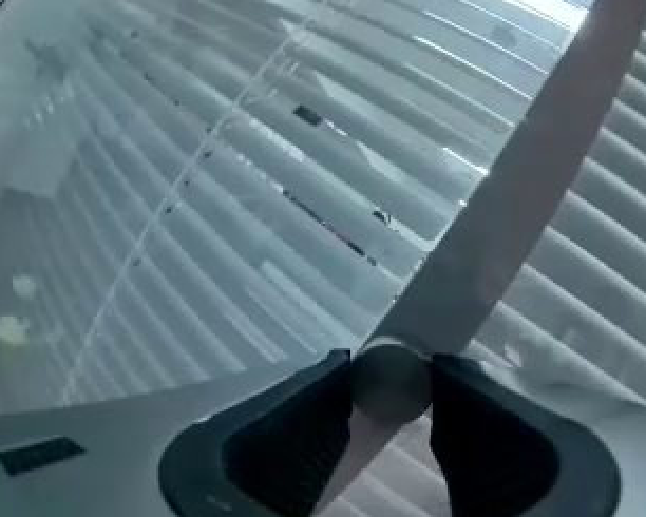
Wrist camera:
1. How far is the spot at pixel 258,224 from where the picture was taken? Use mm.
177 mm.
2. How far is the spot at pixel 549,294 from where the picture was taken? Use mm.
116 mm.
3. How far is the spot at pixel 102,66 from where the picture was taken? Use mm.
258 mm.
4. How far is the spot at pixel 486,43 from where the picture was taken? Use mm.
135 mm.
